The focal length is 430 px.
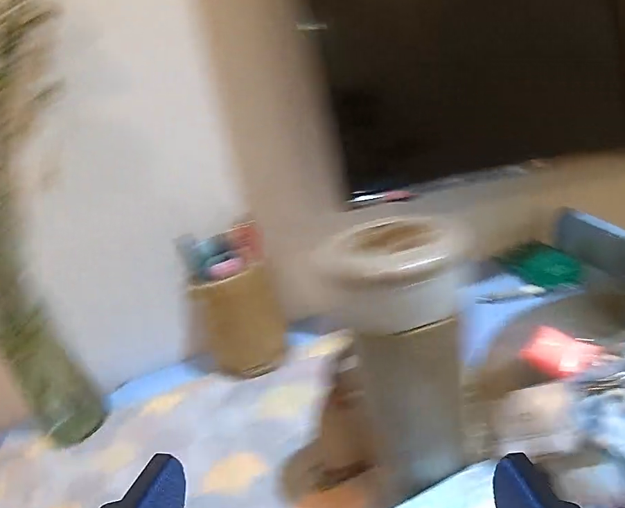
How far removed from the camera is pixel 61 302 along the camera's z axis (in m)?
0.466

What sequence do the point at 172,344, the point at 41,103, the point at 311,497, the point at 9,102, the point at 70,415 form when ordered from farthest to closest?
the point at 172,344 > the point at 70,415 > the point at 41,103 > the point at 9,102 > the point at 311,497

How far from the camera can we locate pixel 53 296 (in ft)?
1.510

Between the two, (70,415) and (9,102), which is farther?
(70,415)

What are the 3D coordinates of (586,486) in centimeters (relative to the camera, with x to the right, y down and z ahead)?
(17.0, 13.4, 19.3)

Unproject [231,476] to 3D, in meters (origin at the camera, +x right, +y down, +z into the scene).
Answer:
(-0.074, 0.190, 0.332)

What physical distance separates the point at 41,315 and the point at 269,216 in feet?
0.953

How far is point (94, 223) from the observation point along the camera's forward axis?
0.451m

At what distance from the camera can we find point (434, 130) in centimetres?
40.8

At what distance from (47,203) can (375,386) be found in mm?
424

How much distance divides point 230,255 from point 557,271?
16.24 inches

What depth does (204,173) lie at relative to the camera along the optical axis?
47.0 centimetres

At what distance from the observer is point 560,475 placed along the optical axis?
200mm

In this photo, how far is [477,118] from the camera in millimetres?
414

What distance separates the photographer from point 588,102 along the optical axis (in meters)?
0.435

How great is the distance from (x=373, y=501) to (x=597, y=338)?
276 millimetres

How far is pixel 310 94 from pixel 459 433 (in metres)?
0.386

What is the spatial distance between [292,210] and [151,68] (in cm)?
23.6

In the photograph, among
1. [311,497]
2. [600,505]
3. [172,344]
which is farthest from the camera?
[172,344]

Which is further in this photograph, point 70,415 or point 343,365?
point 70,415

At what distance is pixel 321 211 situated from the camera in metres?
0.519

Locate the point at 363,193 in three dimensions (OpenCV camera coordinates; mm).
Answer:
(49, -59, 413)

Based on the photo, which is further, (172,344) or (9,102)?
(172,344)
